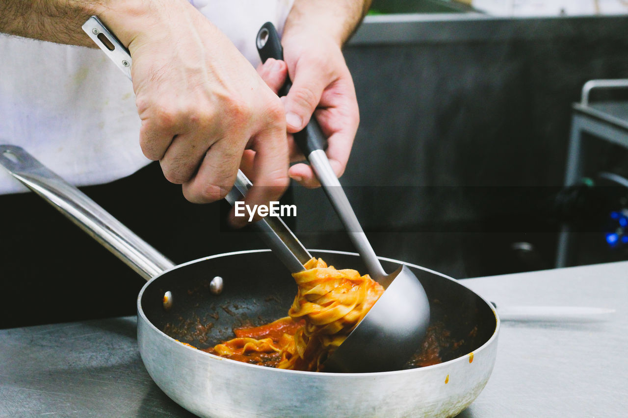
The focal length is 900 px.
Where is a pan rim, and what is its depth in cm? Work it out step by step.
Position in the image: (318, 374)
Edge pixels: (137, 306), (496, 334)
Size in the image = √((496 - 137)² + (334 - 306)²) = 360 px
Actual size ≈ 23.8 cm
Distance from the camera = focal length · actual size / size in the image = 900 · 23.8 / 360 = 59.5 cm
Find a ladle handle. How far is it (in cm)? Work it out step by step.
Position in the image: (320, 161)
Edge pixels: (261, 27), (378, 280)
Size in the image = √((378 - 261)² + (280 - 27)²) = 279 px
Actual size ≈ 22.3 cm
Distance from the camera = focal length · actual size / size in the image = 900 · 22.3 / 279 = 71.9 cm
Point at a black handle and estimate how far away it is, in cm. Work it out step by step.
Position in the image: (276, 52)
Edge pixels: (262, 24), (315, 150)
Size in the image = √((315 - 262)² + (150 - 24)²) = 137 px
Actual size ≈ 12.0 cm
Distance from the camera = focal length · actual size / size in the image = 900 · 12.0 / 137 = 78.8 cm
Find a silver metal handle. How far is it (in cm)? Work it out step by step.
Position in the image: (242, 184)
Edge pixels: (88, 20), (302, 268)
Size in the image = √((302 - 88)² + (268 - 20)²) = 328 px
Actual size ≈ 24.2 cm
Distance from the camera = focal length · actual size / size in the image = 900 · 24.2 / 328 = 66.4 cm
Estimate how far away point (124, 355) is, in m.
0.699
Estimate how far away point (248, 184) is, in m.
0.653
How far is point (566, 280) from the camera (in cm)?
87.9
